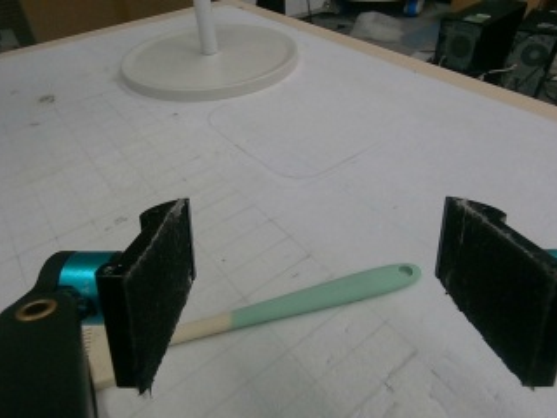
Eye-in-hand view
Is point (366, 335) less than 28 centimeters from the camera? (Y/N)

Y

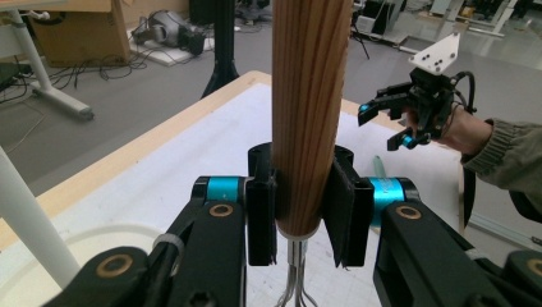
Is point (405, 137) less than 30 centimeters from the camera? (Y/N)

N

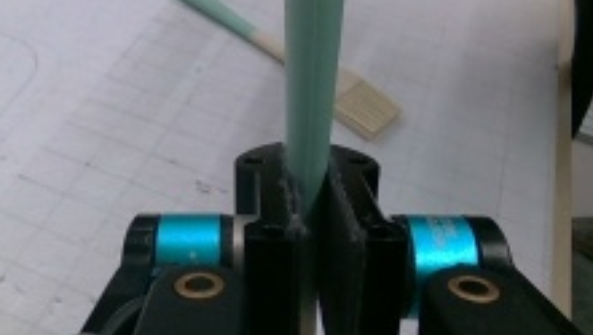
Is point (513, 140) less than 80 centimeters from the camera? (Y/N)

Y

